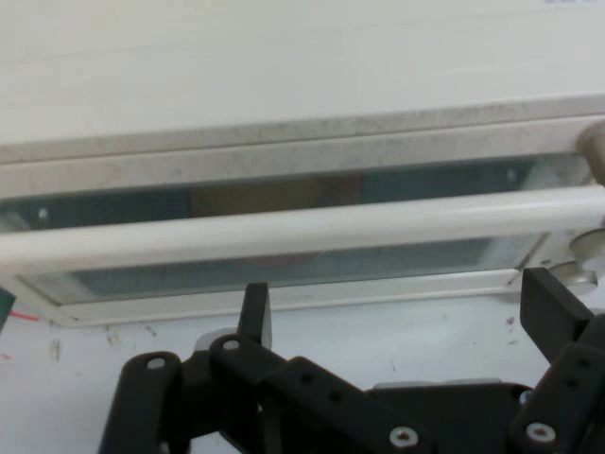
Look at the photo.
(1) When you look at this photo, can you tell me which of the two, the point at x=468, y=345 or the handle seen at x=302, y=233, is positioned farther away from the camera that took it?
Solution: The more distant is the point at x=468, y=345.
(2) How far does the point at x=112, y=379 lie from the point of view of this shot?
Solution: Depth: 52.8 centimeters.
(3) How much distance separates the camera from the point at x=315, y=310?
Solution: I'd estimate 53.6 centimeters.
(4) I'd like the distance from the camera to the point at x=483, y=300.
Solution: The point at x=483, y=300 sits about 52.9 centimeters away.
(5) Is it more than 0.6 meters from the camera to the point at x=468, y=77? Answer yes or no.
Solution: No
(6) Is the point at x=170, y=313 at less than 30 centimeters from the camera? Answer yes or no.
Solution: No
